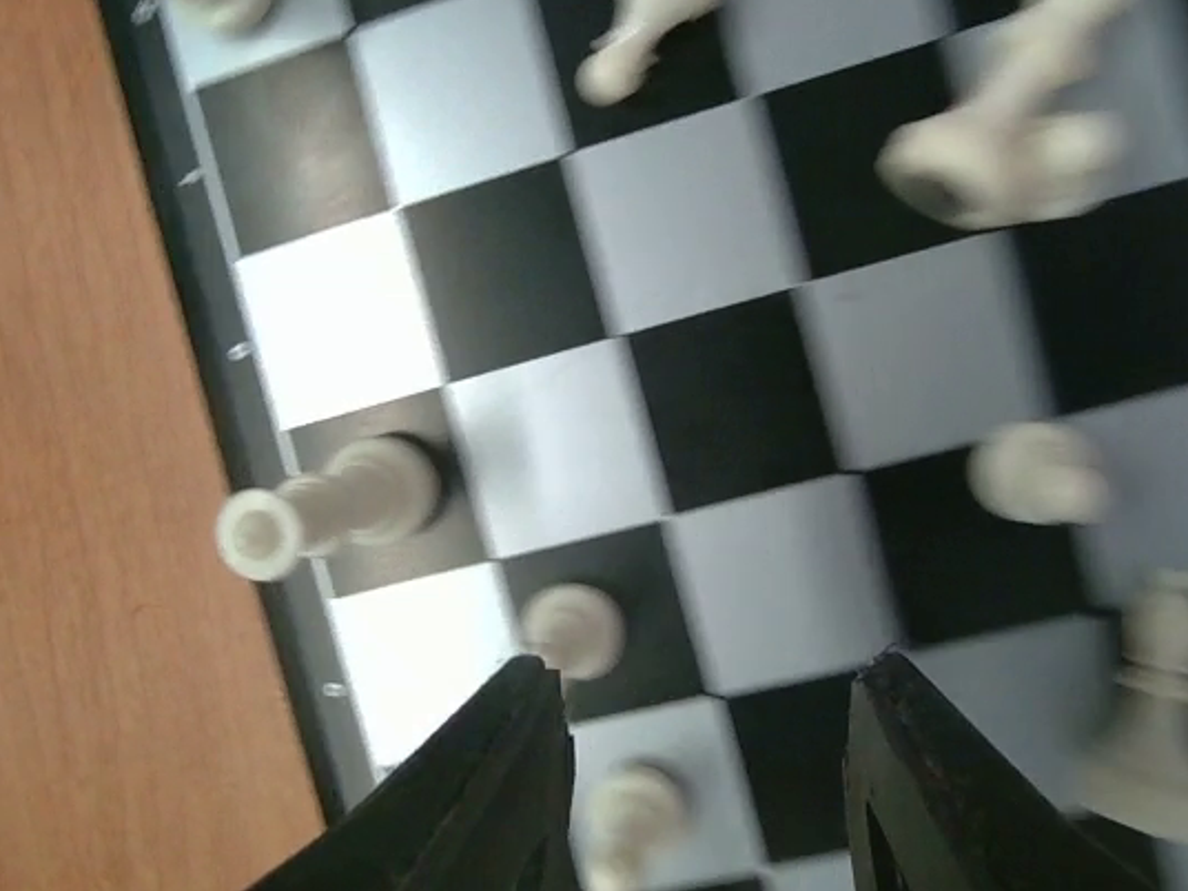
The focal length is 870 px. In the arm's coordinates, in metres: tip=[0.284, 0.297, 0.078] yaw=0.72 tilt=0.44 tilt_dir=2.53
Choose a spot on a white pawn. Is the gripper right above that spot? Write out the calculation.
White pawn: at (1151, 781)
Spot straight below the gripper: (741, 589)
Offset right in the image ~ 0.060 m
Offset up in the image ~ -0.022 m
Image right, in the arm's axes = (cos(yaw), sin(yaw)) = (cos(0.72), sin(0.72)) = (0.752, 0.659)
Image up, in the arm's axes = (-sin(yaw), cos(yaw)) = (-0.659, 0.752)
Move = offset right * image right + offset up * image up = 0.060 * (0.752, 0.659) + (-0.022) * (-0.659, 0.752) = (0.060, 0.023) m
New position = tip + move = (0.284, 0.297) + (0.060, 0.023) = (0.344, 0.320) m
Distance to move = sqrt(0.060**2 + 0.023**2) = 0.064 m
Lined up (within 0.02 m)? 0.064 >= 0.02, so no
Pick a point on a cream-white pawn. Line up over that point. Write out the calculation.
Cream-white pawn: at (373, 495)
Spot straight below the gripper: (741, 589)
Offset right in the image ~ -0.058 m
Offset up in the image ~ 0.015 m
Image right, in the arm's axes = (cos(yaw), sin(yaw)) = (cos(0.72), sin(0.72)) = (0.752, 0.659)
Image up, in the arm's axes = (-sin(yaw), cos(yaw)) = (-0.659, 0.752)
Move = offset right * image right + offset up * image up = -0.058 * (0.752, 0.659) + 0.015 * (-0.659, 0.752) = (-0.054, -0.027) m
New position = tip + move = (0.284, 0.297) + (-0.054, -0.027) = (0.230, 0.270) m
Distance to move = sqrt((-0.054)**2 + (-0.027)**2) = 0.060 m
Lined up before moving (within 0.02 m)? 0.060 >= 0.02, so no
